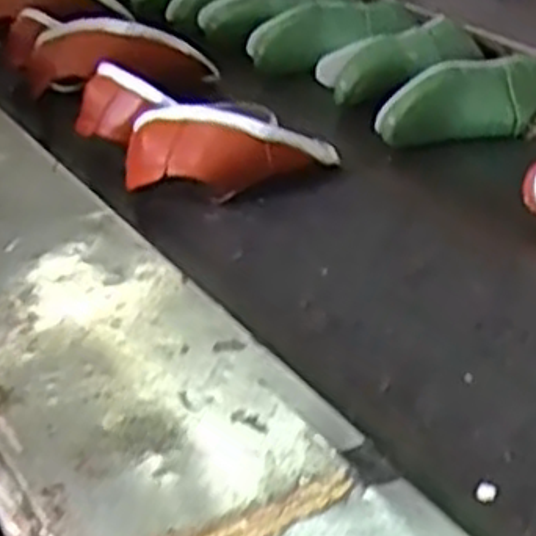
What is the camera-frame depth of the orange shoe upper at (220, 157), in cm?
111.8
